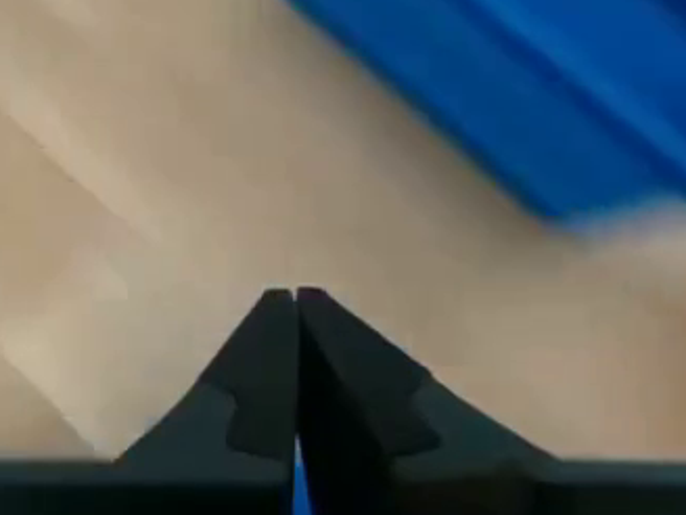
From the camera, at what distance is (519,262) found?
8.61 inches

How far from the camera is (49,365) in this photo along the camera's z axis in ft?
0.55

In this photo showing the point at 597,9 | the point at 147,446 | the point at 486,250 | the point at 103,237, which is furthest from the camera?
the point at 597,9

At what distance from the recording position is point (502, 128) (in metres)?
0.20

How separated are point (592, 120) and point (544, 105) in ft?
0.04

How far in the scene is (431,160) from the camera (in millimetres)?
223

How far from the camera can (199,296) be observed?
18.6 cm

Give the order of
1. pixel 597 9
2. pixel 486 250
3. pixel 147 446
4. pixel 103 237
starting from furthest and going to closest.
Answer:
pixel 597 9
pixel 486 250
pixel 103 237
pixel 147 446

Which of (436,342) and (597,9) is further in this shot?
(597,9)

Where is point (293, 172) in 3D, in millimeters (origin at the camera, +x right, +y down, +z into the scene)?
(-16, -26, 208)

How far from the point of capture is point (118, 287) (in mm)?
180

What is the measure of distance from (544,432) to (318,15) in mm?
145

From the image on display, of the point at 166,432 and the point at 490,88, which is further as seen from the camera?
the point at 490,88

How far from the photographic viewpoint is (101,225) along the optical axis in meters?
0.18

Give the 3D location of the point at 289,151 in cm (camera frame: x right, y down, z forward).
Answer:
(-1.7, -3.3, 21.0)

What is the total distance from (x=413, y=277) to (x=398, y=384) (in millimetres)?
128

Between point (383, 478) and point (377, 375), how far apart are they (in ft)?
0.06

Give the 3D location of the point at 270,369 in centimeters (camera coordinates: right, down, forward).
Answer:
(-0.9, 1.3, 8.1)

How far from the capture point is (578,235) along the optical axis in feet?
0.75

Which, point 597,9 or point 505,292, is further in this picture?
point 597,9

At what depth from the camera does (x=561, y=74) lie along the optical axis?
0.17 meters

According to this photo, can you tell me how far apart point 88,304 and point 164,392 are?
3.1 cm

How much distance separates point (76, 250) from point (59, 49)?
68 mm
